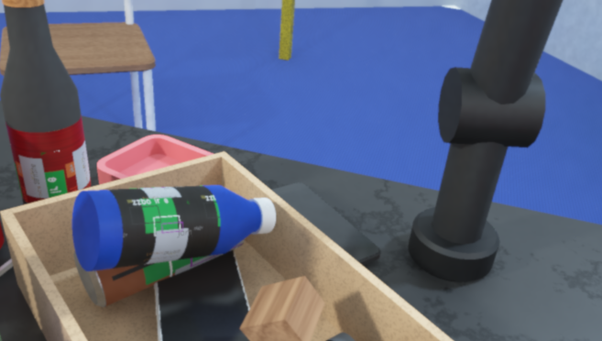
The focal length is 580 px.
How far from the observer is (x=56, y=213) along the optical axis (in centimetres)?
48.6

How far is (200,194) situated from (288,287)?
0.322 ft

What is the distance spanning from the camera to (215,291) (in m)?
0.478

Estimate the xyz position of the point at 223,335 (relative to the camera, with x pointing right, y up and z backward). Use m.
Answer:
(-0.058, -0.124, -0.433)

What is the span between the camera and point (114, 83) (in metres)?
2.817

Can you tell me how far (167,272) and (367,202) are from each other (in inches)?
10.17

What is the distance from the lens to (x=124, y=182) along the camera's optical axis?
1.680 ft

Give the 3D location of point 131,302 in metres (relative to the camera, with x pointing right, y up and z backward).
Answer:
(-0.141, -0.110, -0.487)

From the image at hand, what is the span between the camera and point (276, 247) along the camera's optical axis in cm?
52.4

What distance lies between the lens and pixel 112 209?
0.392 metres

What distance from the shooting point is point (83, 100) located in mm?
2635

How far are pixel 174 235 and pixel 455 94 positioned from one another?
0.821ft

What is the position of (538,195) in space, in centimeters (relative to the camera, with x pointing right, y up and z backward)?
(92.7, -9.8, -221.8)

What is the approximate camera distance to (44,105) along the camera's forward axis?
486 mm

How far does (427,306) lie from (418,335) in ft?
0.402

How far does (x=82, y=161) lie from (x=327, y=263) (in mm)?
245

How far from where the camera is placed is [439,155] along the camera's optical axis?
2444 mm
